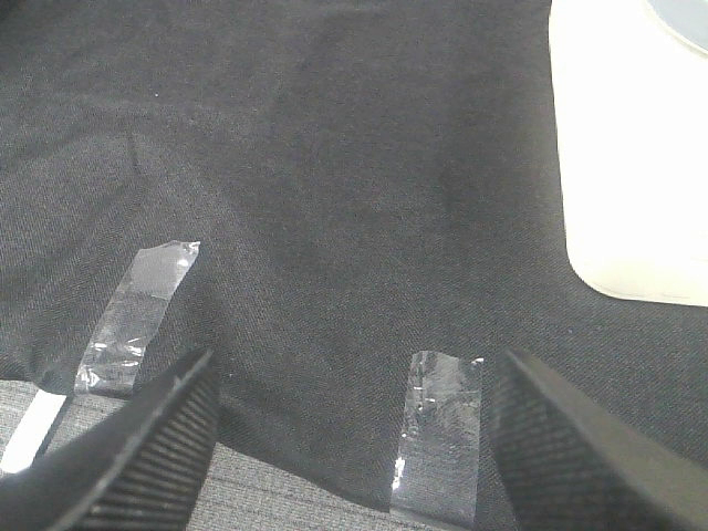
Q: How far the fingers are from the black cloth at [355, 157]?
A: Approximately 0.332 meters.
